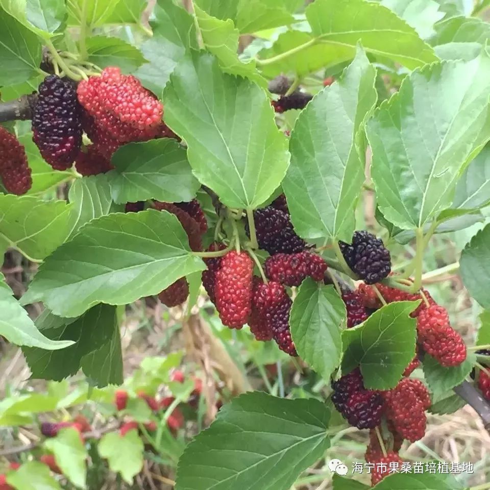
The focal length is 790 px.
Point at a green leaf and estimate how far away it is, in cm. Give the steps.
Location: (331, 155)
Endpoints: (311, 238), (359, 50)
Apparent span = sqrt((359 - 311)**2 + (238 - 50)**2) = 194 px
Physical span ~ 6.4 cm
Depth = focal length * physical span / apparent span = 790 * 6.4 / 194 = 26.1 cm
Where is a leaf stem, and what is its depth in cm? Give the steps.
Location: (287, 53)
Endpoints: (258, 65), (319, 40)
Apparent span = sqrt((319 - 258)**2 + (65 - 40)**2) = 66 px
Physical span ~ 2.7 cm
Depth = focal length * physical span / apparent span = 790 * 2.7 / 66 = 32.3 cm
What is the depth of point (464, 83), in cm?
24.7
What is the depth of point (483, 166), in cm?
28.6
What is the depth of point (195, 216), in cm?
29.2
